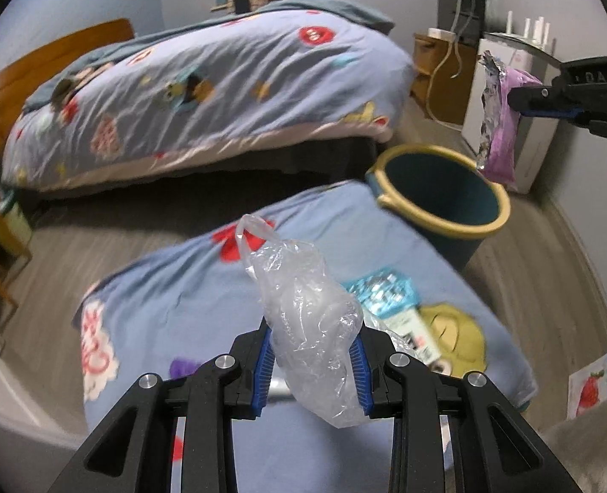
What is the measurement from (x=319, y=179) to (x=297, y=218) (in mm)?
450

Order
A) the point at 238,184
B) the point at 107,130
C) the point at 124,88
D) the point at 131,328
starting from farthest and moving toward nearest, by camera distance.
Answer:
the point at 238,184, the point at 107,130, the point at 124,88, the point at 131,328

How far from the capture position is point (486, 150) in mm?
152

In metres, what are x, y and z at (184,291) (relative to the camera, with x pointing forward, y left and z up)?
(0.314, 0.156, -0.058)

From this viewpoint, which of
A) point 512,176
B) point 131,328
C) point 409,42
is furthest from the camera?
point 409,42

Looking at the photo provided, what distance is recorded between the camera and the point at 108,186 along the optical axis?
75.0cm

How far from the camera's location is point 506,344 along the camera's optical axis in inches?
9.12

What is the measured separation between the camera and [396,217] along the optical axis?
0.376m

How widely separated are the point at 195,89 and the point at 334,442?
0.690 meters

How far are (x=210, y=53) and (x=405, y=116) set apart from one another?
1.175 metres

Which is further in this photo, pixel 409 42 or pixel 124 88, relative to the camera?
pixel 409 42

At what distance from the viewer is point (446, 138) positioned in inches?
42.77

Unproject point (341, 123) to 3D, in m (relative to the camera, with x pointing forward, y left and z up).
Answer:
(0.400, -0.062, 0.206)

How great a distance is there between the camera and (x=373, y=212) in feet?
1.265

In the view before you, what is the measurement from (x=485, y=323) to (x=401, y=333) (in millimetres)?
123

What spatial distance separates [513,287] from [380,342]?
701 millimetres

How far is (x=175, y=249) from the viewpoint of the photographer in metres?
0.350

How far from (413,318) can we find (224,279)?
9.21 inches

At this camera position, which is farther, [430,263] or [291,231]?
[291,231]

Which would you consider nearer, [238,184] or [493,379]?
[493,379]

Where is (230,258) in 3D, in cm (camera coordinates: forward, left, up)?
(34.5, 9.9, -1.7)

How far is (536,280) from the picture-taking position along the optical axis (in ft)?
1.754

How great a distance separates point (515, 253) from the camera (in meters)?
0.604
